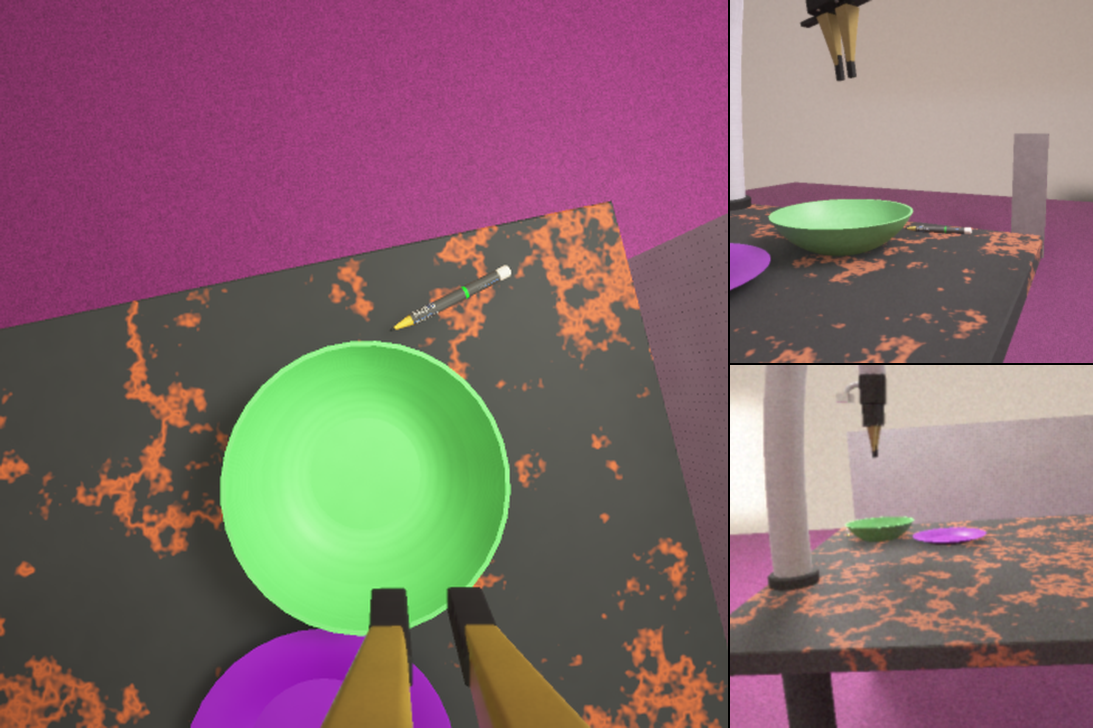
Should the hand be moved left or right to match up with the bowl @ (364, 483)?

left

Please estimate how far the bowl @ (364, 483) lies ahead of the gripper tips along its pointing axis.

21.0 cm

